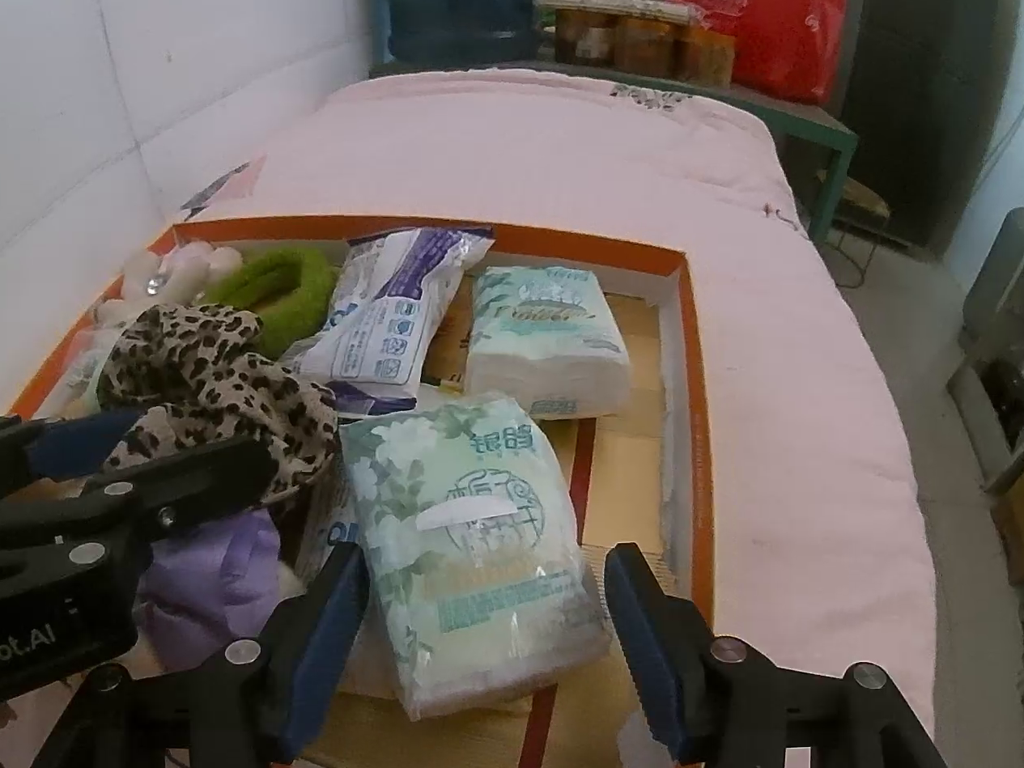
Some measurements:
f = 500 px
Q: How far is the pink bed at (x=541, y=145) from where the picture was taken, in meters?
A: 0.37 meters
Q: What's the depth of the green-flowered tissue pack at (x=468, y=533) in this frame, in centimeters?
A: 11 centimeters
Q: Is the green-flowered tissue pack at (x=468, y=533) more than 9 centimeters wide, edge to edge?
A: No
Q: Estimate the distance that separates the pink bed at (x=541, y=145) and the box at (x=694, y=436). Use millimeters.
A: 320 millimeters
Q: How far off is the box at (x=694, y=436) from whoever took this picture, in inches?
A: 6 inches
